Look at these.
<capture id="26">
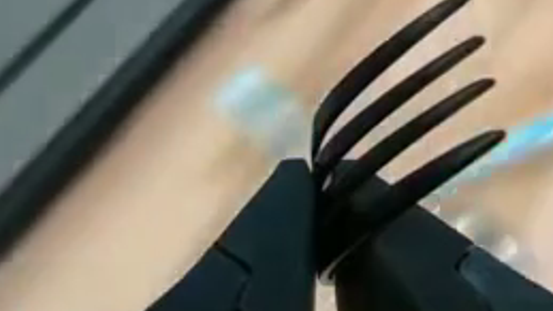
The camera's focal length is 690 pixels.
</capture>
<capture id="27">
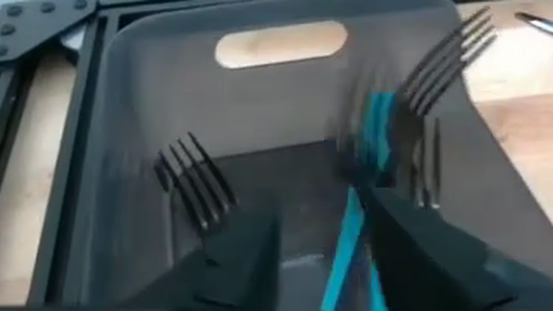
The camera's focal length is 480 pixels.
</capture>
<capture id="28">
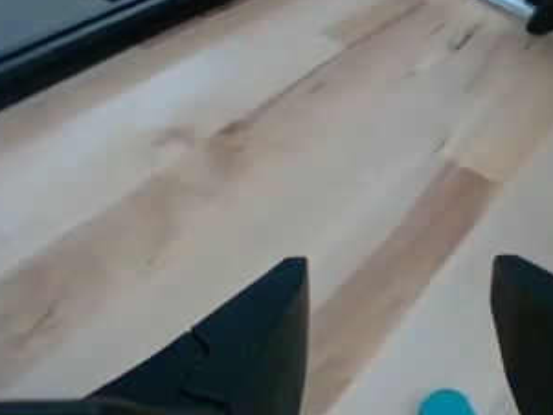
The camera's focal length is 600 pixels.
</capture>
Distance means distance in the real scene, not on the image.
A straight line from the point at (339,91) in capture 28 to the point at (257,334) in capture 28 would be 27.1 centimeters long.
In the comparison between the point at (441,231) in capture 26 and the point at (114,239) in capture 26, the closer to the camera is the point at (441,231) in capture 26.
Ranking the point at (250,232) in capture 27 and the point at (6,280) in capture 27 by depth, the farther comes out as the point at (6,280) in capture 27.
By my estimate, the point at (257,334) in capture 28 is 7.5 centimeters from the camera.
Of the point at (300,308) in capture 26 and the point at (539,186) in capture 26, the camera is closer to the point at (300,308) in capture 26.
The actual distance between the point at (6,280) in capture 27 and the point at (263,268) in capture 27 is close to 18.6 centimeters.
